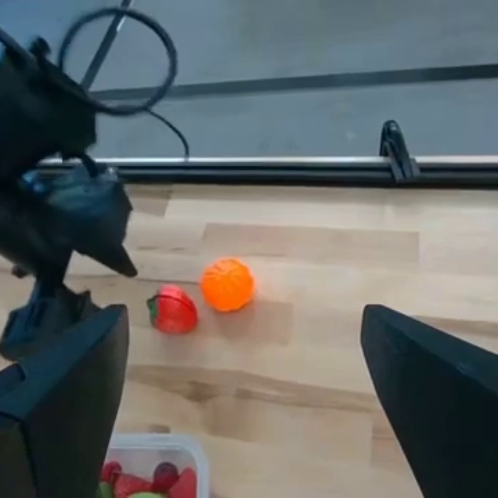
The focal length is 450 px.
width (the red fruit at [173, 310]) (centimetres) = 4.6
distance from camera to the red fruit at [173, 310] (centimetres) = 43.0
